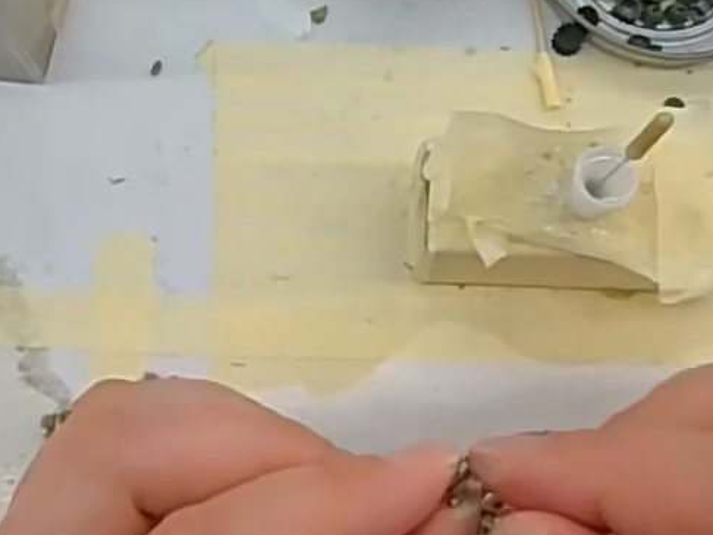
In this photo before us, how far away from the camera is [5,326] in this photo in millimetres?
241

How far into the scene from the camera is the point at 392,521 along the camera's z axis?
14.4 cm

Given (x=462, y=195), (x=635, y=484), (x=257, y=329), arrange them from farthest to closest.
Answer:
(x=257, y=329), (x=462, y=195), (x=635, y=484)

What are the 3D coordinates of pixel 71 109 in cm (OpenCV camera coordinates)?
(-8.0, -4.5, 25.4)

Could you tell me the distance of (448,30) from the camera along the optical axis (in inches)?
10.37

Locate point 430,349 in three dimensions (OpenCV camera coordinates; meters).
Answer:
(0.019, 0.021, 0.239)

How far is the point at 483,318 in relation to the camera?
0.24 metres

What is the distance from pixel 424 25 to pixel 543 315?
92mm

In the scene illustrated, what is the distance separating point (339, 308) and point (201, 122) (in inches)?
2.60

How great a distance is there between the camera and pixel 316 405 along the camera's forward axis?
236 mm

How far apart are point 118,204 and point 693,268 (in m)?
0.15

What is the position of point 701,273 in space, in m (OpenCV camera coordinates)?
(0.080, 0.001, 0.210)

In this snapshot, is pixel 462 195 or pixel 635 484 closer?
pixel 635 484

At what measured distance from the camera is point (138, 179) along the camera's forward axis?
0.821 feet

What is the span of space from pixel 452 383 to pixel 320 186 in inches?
2.51

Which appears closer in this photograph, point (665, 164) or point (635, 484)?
point (635, 484)

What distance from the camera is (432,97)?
0.847ft

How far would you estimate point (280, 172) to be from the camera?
25.1cm

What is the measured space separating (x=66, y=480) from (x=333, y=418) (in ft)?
0.33

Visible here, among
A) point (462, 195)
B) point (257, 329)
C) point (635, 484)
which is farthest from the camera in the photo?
point (257, 329)

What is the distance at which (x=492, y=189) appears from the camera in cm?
21.5

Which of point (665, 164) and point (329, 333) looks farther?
point (329, 333)

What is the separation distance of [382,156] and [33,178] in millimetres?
97
